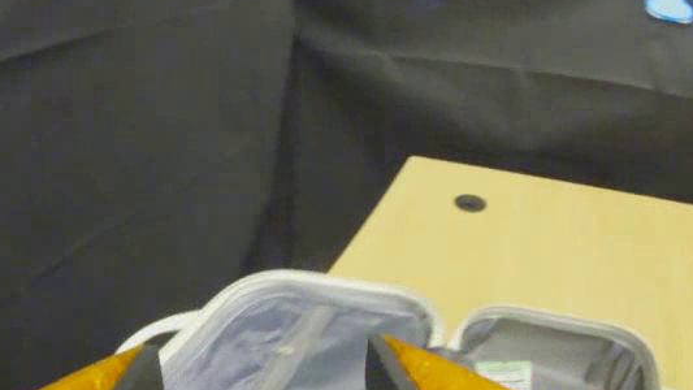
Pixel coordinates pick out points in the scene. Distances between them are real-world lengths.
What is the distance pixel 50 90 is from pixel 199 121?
1.375 ft

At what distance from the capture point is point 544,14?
2.932 feet

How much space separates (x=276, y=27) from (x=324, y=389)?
112.5 centimetres

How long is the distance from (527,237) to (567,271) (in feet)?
0.36

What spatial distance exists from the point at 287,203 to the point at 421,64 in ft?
2.31

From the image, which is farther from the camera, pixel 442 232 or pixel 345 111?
pixel 345 111

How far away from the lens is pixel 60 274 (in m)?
0.67

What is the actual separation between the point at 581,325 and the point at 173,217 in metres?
0.89

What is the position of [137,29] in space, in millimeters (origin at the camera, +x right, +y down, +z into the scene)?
(-414, -387, 706)

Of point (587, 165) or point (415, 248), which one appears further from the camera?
point (587, 165)

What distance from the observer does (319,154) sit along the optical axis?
1.36m

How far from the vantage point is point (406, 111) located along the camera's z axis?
3.848 feet

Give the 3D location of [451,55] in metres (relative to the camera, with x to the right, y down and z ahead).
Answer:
(0.301, -0.419, 1.052)

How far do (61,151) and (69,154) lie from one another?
20 mm

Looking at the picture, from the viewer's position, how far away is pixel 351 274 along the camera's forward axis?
0.60 m

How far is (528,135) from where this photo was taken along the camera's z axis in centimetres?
104.0

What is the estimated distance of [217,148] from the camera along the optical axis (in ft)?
3.44

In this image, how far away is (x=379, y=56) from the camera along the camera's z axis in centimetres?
114.5

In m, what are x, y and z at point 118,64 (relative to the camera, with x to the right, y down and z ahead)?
(-0.440, -0.294, 0.692)

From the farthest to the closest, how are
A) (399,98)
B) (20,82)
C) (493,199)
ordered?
1. (399,98)
2. (493,199)
3. (20,82)

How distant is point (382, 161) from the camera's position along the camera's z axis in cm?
126.9

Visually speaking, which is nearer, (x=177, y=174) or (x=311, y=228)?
(x=177, y=174)

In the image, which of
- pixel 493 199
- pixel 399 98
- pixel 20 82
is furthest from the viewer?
pixel 399 98
